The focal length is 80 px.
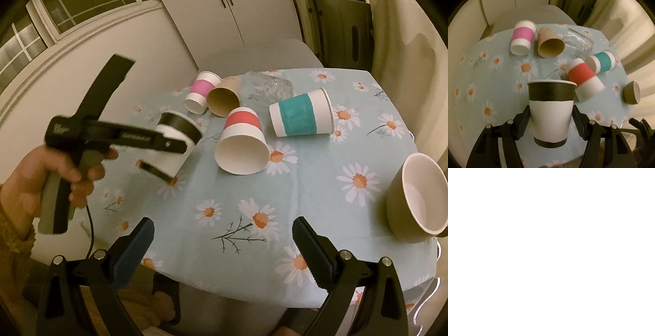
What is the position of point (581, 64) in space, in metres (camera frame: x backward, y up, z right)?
(-0.165, 0.051, 0.066)

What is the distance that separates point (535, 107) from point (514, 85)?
12.0cm

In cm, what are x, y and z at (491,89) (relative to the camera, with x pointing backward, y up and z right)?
(-17.0, -0.7, -16.1)

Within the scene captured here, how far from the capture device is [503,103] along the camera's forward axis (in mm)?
168

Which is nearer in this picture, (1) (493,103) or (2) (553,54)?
(1) (493,103)

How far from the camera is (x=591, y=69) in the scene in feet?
0.67

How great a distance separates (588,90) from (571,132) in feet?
0.38

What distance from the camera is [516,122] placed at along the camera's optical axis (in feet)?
0.24

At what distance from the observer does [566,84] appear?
93 millimetres

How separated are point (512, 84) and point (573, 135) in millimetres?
201

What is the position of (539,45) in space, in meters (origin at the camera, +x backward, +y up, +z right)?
(-0.173, 0.100, -0.030)

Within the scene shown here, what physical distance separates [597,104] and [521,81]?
0.717ft

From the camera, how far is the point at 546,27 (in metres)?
0.19

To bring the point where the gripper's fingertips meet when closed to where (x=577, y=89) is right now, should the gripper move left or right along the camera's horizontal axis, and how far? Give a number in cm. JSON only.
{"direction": "right", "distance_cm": 5.3}

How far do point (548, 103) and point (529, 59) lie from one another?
0.17 meters

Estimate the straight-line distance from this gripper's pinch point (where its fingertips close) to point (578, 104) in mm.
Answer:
96

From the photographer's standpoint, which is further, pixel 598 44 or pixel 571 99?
pixel 598 44

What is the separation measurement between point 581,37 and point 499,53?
9.97 inches

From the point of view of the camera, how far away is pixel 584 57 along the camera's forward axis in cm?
21.3

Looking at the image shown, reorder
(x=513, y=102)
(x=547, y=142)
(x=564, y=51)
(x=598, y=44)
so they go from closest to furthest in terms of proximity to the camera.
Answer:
(x=547, y=142)
(x=513, y=102)
(x=564, y=51)
(x=598, y=44)

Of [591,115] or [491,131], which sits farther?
[591,115]

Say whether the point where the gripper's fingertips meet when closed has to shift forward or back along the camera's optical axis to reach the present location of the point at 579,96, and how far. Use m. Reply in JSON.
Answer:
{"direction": "forward", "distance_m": 0.030}

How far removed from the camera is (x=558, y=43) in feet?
0.64

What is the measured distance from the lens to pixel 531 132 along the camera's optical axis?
0.16m

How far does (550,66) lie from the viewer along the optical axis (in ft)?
0.70

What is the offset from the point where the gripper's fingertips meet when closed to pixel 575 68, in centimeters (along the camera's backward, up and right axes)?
(-3.4, 7.3, 5.2)

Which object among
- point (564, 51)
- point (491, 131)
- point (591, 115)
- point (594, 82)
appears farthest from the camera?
point (564, 51)
